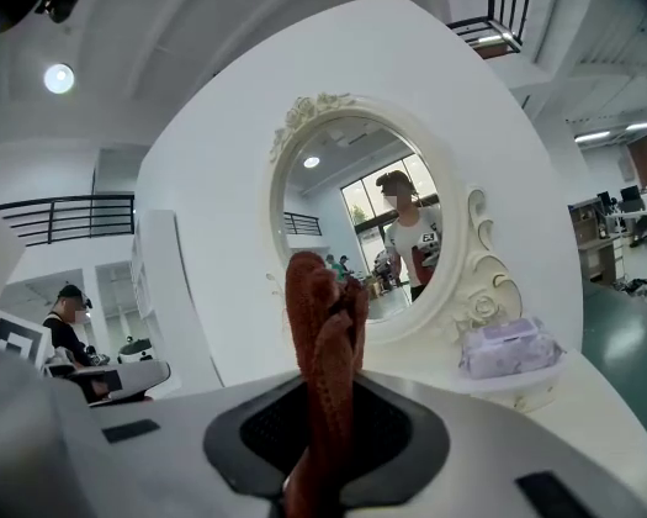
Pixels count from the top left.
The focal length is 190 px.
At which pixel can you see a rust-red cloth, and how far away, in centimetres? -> [323, 349], 8.5 centimeters
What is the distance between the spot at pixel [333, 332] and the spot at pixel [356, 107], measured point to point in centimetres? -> 51.1
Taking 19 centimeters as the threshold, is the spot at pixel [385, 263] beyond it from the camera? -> Yes
